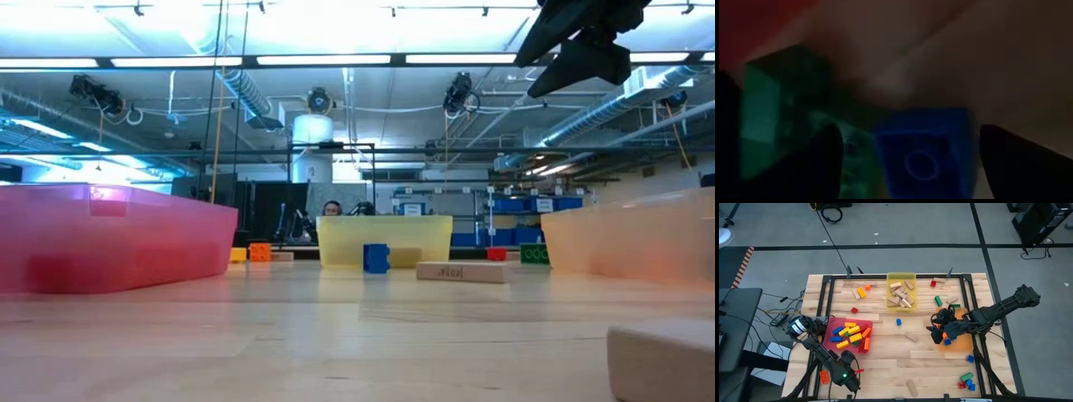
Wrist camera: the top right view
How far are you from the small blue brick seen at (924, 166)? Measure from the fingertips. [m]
0.017

